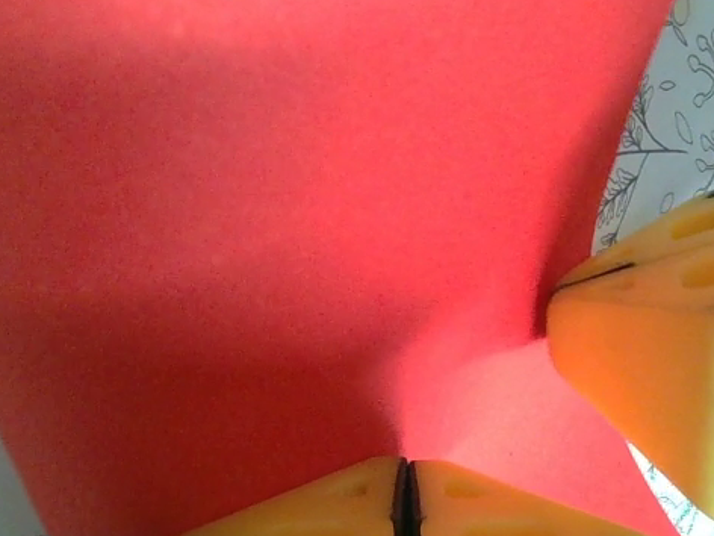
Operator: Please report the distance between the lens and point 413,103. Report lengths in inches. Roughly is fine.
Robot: 3 in.
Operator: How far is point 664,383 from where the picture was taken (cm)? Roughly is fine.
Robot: 8 cm.
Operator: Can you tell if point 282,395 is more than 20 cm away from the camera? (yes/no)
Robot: No.
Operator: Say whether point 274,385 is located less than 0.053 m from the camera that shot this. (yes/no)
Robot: No.
